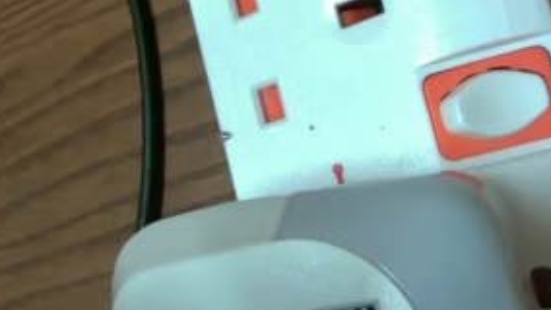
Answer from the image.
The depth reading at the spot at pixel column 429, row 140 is 110 mm.
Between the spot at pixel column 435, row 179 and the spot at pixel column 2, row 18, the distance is 158 mm.
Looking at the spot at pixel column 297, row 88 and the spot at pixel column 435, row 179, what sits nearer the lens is the spot at pixel column 435, row 179.
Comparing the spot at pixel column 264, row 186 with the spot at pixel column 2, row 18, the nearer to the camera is the spot at pixel column 264, row 186.
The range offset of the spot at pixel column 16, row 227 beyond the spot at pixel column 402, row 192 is 107 mm.
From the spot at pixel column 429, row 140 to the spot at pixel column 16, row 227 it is 139 mm.
